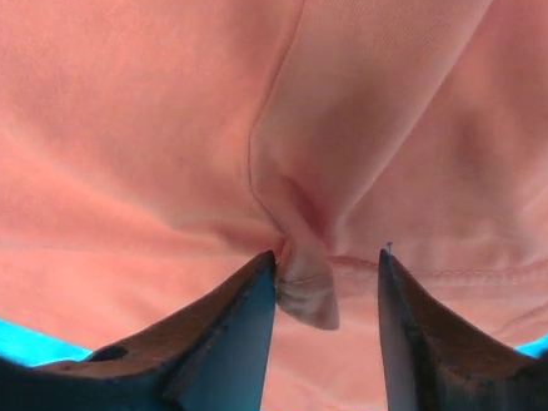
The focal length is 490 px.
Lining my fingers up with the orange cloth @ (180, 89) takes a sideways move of 3 centimeters to the left.
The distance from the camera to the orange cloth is 12 centimeters.
